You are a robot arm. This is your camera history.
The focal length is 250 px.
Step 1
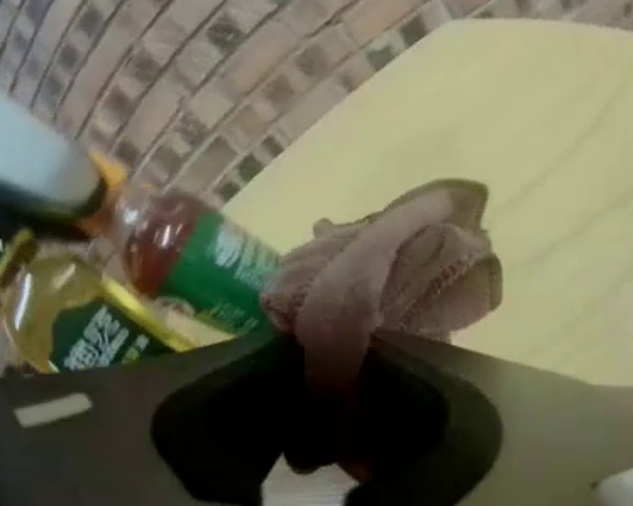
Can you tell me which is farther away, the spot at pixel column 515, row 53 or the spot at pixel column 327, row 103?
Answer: the spot at pixel column 327, row 103
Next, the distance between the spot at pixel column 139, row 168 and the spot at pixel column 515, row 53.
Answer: 565 millimetres
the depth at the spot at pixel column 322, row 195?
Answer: 249 millimetres
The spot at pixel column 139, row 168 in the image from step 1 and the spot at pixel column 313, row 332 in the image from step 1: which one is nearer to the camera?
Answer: the spot at pixel column 313, row 332 in the image from step 1
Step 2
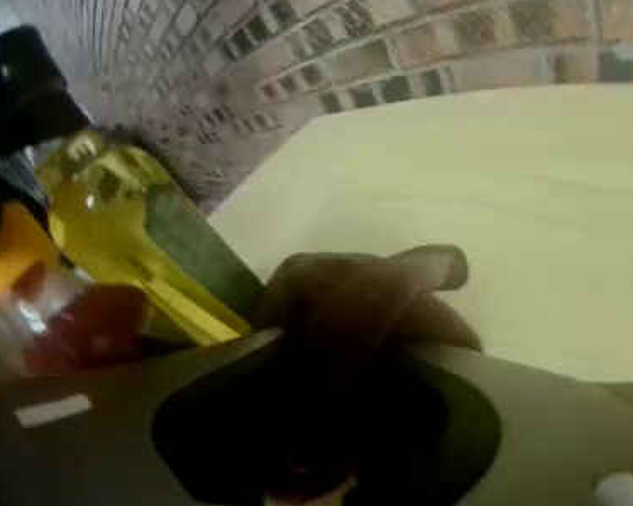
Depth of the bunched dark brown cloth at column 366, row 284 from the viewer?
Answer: 84 millimetres
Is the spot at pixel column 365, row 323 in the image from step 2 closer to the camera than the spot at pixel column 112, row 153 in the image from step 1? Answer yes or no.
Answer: yes
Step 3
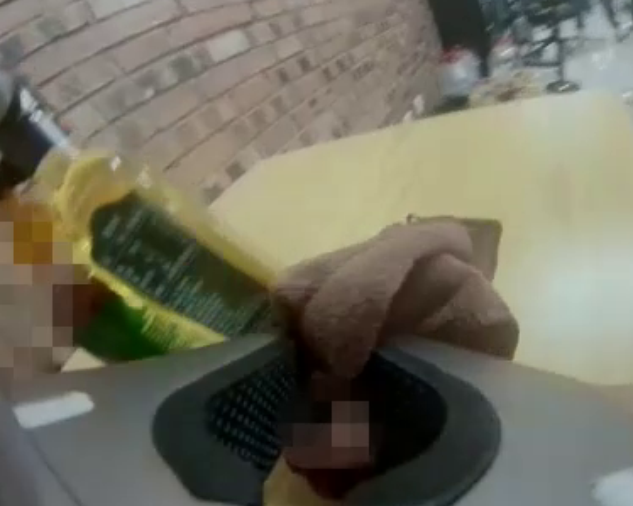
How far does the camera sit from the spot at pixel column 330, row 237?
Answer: 230 millimetres
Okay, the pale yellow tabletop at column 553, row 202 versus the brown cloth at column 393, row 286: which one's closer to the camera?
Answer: the brown cloth
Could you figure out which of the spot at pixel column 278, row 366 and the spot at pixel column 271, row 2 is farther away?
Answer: the spot at pixel column 271, row 2
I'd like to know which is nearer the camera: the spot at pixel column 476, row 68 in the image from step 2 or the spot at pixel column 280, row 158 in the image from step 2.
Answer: the spot at pixel column 476, row 68 in the image from step 2
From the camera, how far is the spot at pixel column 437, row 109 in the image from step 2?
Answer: 265 millimetres
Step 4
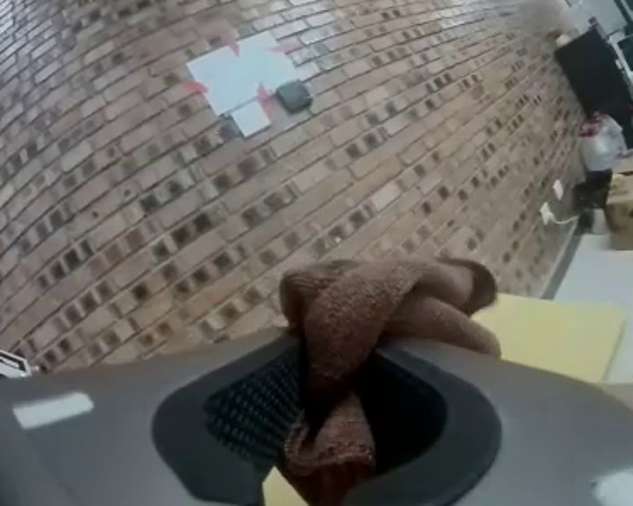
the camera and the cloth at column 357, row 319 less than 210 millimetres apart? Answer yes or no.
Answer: yes
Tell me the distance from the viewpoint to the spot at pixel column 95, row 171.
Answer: 571 millimetres
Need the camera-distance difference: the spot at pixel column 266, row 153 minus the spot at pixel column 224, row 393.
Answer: 619 millimetres
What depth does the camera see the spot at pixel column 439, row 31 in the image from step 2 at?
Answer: 212 millimetres
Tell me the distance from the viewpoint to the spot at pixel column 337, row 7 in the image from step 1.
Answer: 260 millimetres
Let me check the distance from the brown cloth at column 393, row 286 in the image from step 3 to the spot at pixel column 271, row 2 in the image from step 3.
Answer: 788 millimetres
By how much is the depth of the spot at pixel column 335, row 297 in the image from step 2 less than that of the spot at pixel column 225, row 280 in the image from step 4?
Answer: 600 millimetres
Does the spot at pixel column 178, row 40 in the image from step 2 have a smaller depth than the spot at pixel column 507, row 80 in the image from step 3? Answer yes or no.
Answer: yes
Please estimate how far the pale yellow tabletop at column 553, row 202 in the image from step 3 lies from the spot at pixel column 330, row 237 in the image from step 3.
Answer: 177 millimetres
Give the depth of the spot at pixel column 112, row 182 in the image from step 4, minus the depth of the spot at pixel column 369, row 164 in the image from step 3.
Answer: 304 millimetres
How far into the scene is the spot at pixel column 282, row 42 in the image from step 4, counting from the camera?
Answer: 663 millimetres
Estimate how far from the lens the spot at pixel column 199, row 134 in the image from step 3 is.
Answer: 446 millimetres
